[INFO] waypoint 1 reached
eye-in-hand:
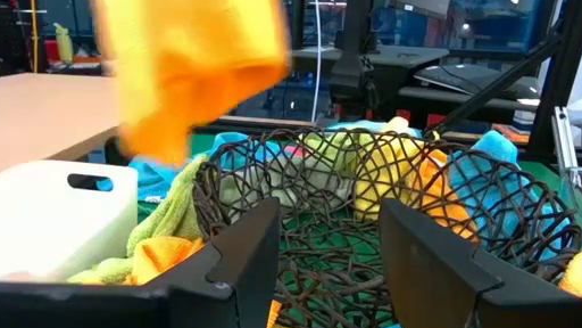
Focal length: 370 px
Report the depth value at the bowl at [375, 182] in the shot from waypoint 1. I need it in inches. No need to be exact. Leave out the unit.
18
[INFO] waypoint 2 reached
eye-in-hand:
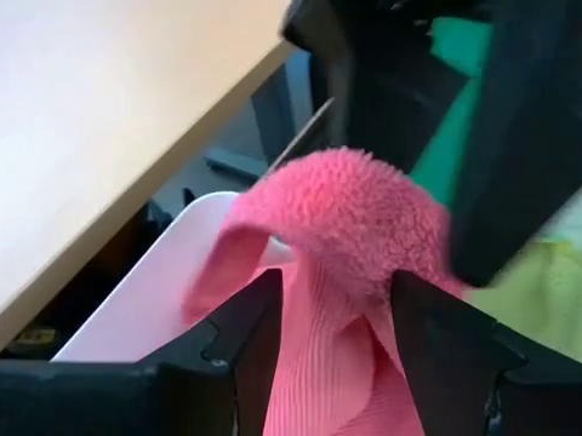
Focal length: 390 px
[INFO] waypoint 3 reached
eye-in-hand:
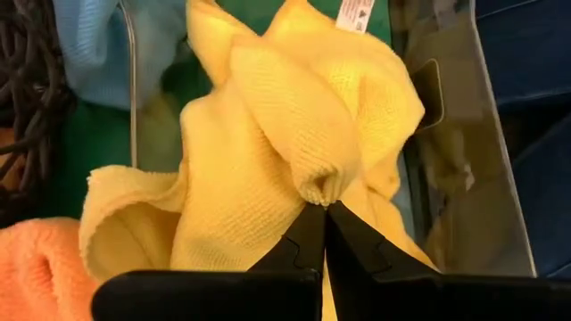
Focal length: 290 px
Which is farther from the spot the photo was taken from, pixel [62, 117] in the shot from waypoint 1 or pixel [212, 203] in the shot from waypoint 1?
pixel [62, 117] in the shot from waypoint 1
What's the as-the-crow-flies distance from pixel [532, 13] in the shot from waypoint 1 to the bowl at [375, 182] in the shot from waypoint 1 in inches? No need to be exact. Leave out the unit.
142
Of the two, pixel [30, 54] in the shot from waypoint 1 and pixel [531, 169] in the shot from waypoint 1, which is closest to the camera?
pixel [531, 169] in the shot from waypoint 1
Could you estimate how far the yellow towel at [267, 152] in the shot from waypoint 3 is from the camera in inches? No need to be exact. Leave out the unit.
5
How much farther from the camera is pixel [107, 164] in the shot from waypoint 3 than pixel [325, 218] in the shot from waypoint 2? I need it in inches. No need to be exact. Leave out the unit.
4
